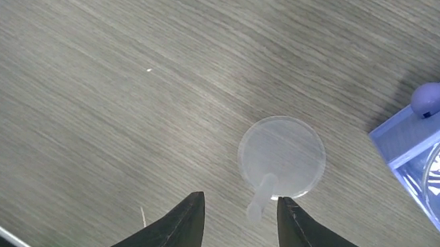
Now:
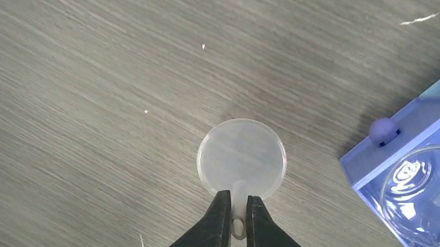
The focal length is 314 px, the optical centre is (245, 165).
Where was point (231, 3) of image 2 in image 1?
out of view
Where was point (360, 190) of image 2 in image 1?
[397, 170]
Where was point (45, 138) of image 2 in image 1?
[40, 98]
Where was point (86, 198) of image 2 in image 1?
[84, 165]
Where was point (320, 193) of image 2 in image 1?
[343, 171]
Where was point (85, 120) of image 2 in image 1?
[82, 78]
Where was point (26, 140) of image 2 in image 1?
[20, 99]
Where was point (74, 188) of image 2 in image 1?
[72, 153]
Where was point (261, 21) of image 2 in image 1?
out of view
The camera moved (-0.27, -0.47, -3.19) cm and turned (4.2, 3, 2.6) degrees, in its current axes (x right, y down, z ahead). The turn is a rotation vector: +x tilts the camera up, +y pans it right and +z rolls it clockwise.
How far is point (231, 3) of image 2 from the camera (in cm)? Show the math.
Same point in image 1: out of view, so can't triangulate
Depth by eye ≈ 23.8 cm
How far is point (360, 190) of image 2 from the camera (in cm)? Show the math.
Same point in image 1: (397, 170)
Lens distortion: small
Corrected for the turn = (397, 170) rotated by (-4.2, -3, -2.6) degrees = (378, 186)
Disparity in x = 378 - 360 = 18 px
Pixels from centre = 378 - 245 = 133 px
Depth = (focal length * move right - pixels from centre * move ahead) / disparity = (314 * (-0.27) - 133 * (-3.19)) / 18 = (-84.78 - (-424.27)) / 18 = 339.49 / 18 = 18.9 cm
